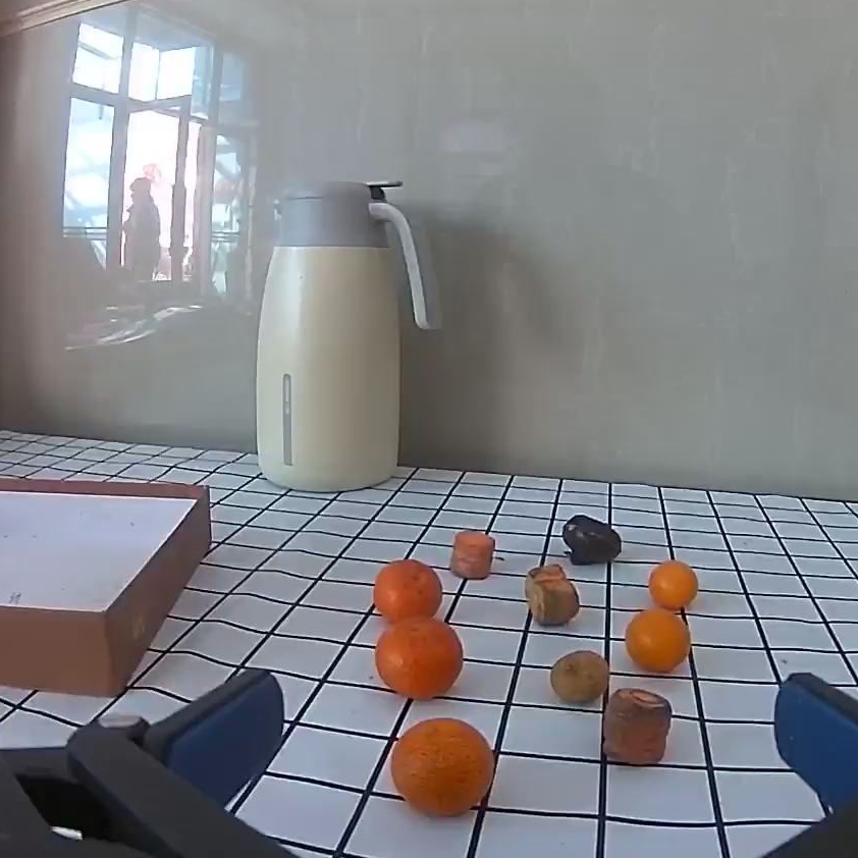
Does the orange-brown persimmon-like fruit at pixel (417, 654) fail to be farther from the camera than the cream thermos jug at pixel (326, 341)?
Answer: Yes.
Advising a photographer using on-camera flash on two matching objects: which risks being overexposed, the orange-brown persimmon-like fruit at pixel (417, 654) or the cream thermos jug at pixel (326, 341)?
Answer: The orange-brown persimmon-like fruit.
